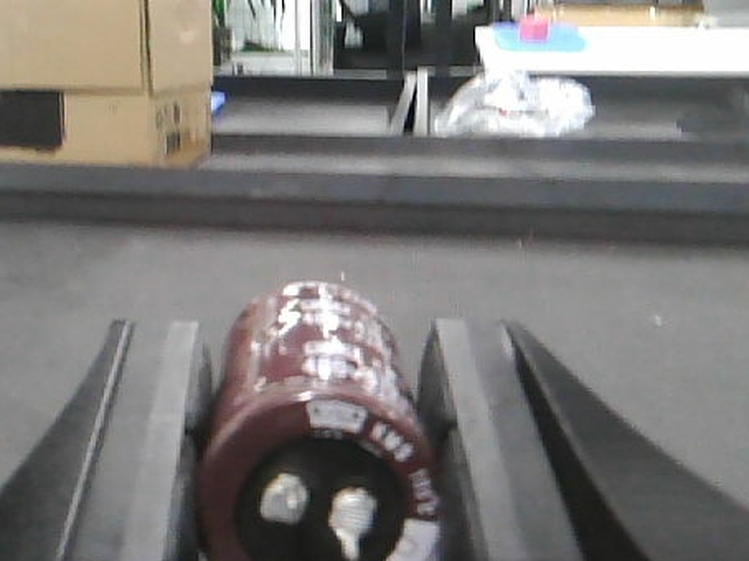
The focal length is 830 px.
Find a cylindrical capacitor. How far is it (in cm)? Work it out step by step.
Position in the image: (315, 416)
Edges: (207, 430), (424, 430)
Apparent span = 424 − 207 = 217 px
Physical span ≈ 2.7 cm
Distance = focal length × physical span ÷ apparent span = 830 × 2.7 ÷ 217 = 10.3 cm
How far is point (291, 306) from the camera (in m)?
0.138
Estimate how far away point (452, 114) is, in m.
1.582
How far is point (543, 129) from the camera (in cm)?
151.9
